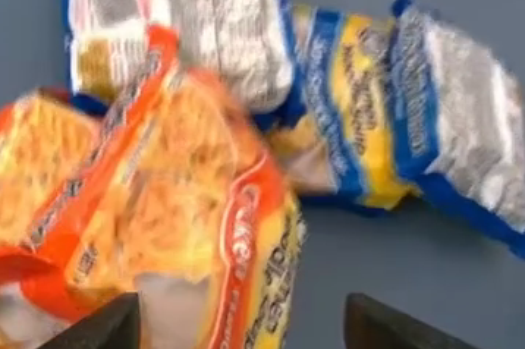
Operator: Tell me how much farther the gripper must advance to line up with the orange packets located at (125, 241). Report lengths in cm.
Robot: Roughly 2.3 centimeters.
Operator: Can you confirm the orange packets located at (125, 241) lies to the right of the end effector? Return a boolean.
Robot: False
